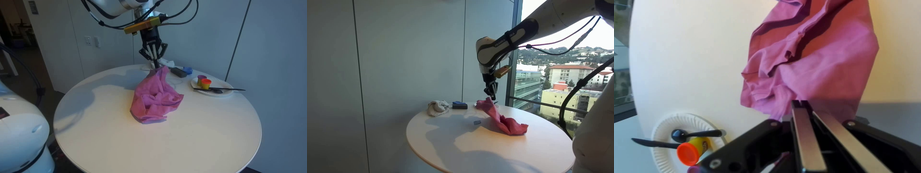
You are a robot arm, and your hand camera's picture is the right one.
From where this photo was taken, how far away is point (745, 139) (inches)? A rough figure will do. ~4 in
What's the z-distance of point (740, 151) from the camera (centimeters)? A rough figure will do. ~9 cm
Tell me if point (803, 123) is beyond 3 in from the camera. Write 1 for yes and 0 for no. 1
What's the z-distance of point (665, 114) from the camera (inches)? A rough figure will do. ~18 in
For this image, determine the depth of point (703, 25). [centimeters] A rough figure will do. ~35 cm
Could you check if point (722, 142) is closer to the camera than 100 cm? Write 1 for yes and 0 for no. 1
